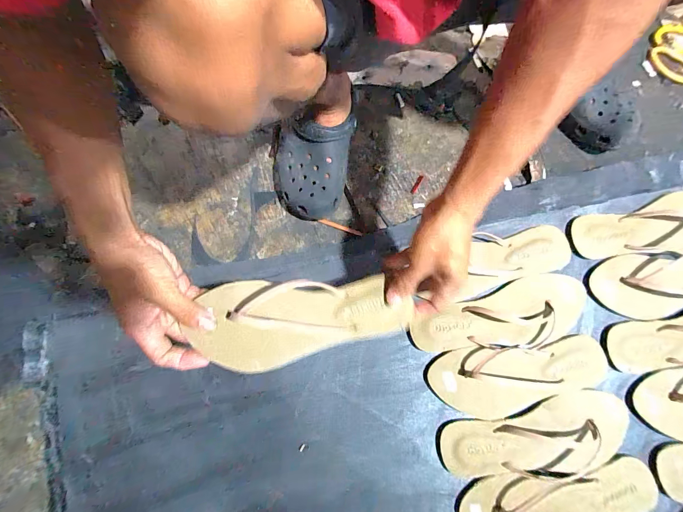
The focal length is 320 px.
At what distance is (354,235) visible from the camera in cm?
50.8

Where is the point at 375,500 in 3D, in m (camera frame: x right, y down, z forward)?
(0.045, 0.323, 0.425)

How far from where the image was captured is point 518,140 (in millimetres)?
269

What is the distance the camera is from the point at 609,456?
41.8cm

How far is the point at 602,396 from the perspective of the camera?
432mm

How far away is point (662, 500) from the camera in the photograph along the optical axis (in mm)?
411

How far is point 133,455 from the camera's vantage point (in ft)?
1.447

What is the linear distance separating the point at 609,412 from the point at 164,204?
71.4cm

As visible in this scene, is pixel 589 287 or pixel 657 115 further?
pixel 657 115

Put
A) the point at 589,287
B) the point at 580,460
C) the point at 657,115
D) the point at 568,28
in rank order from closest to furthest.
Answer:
1. the point at 568,28
2. the point at 580,460
3. the point at 589,287
4. the point at 657,115

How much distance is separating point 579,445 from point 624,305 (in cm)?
20.2

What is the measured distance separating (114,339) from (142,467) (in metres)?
0.180

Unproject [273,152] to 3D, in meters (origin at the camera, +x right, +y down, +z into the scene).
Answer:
(-0.117, -0.177, 0.549)

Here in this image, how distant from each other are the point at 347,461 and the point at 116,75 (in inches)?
26.01

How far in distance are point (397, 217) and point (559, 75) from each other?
0.300 m

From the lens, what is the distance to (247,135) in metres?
0.547

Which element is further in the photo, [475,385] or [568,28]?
[475,385]

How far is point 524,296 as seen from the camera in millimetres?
454

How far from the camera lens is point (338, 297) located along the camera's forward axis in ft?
1.242

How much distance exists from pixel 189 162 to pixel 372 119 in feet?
1.054

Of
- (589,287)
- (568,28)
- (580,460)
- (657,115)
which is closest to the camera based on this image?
(568,28)

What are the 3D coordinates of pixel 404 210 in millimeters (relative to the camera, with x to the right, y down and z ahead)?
(102, -73, 522)

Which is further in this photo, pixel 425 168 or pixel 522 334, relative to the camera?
pixel 425 168
